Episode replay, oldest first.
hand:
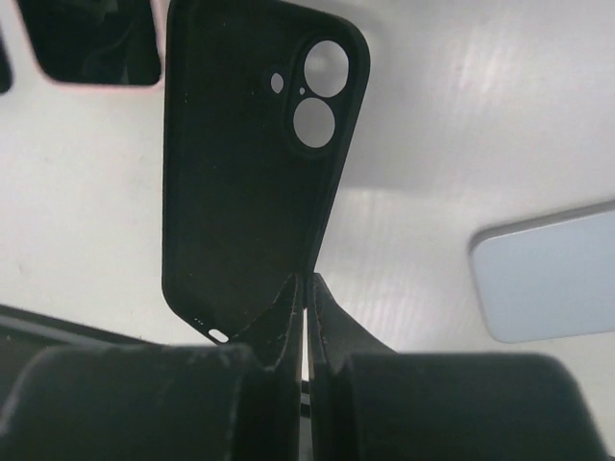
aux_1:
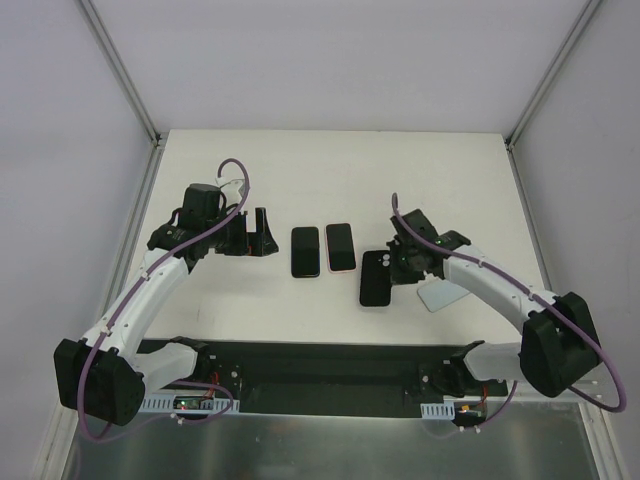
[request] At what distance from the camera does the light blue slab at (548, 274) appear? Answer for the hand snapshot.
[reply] about 7.2 inches
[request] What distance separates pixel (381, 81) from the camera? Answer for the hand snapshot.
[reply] about 6.4 inches
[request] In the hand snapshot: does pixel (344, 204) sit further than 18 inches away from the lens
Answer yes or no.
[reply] no
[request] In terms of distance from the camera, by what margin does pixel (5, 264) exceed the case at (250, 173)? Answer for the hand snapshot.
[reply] about 4.9 inches
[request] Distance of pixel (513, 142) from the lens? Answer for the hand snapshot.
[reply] about 6.5 inches
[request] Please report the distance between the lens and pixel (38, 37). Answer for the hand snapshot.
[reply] about 6.8 inches
